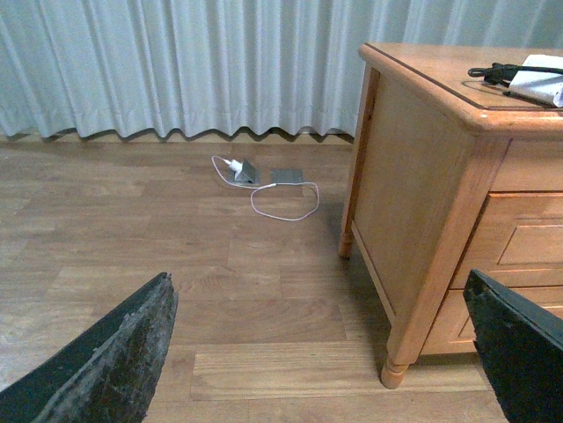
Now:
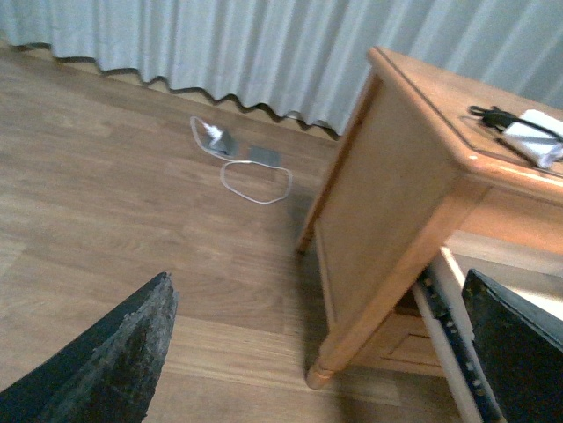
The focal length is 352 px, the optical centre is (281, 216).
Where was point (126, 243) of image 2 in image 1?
[179, 287]
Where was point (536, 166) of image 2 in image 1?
[552, 107]
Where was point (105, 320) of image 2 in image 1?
on the gripper
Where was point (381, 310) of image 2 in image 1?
[437, 291]
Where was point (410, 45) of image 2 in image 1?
[401, 33]
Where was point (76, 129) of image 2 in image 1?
[113, 194]
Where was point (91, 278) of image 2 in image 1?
hidden
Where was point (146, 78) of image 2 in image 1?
[163, 134]
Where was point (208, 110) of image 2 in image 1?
[225, 147]
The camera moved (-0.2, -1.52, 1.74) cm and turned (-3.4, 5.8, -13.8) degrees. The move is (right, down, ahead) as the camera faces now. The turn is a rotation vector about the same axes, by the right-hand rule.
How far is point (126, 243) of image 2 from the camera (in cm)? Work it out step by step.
Same point in image 1: (179, 287)
Lens distortion: small
With the camera's turn undone = (179, 287) rotated by (3.4, -5.8, 13.8) degrees = (128, 237)
Parallax in y = 237 - 243 = -6 px, too small to triangulate
Depth ≈ 82.0 cm
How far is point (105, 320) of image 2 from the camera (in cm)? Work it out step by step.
Same point in image 1: it moves with the camera, so can't triangulate
Depth ≈ 7.6 cm
